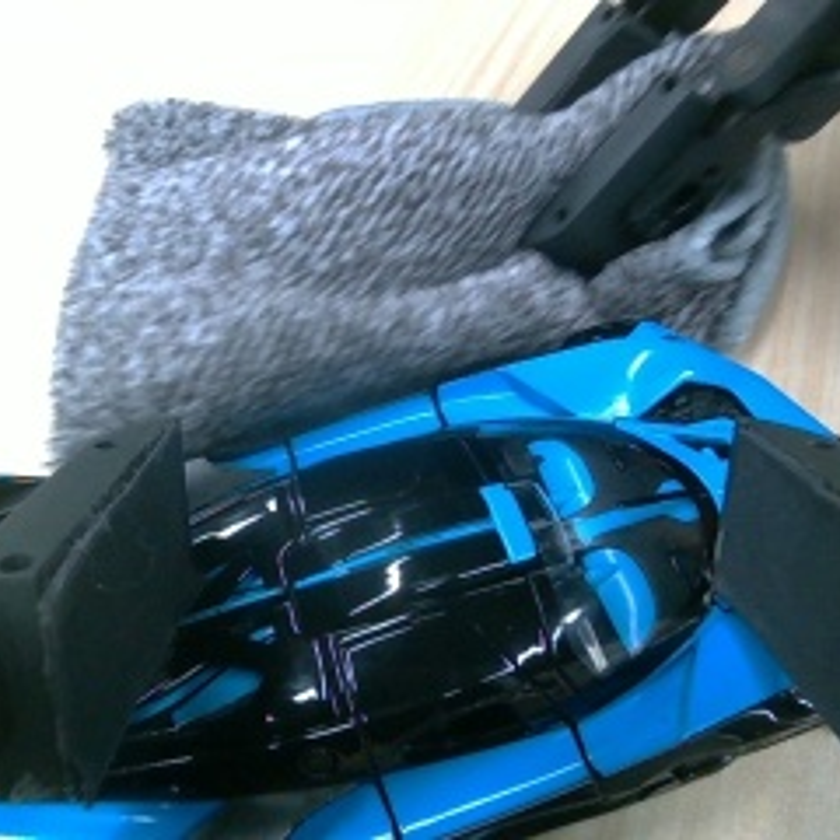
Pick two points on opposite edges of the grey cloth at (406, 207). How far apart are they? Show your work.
Physical size ≈ 5.2 cm
Endpoints: (394, 105), (427, 383)
Apparent size = √((427 − 394)² + (383 − 105)²) = 280 px
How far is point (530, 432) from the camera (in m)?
0.118
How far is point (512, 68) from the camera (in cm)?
21.2
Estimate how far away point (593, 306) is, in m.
0.140
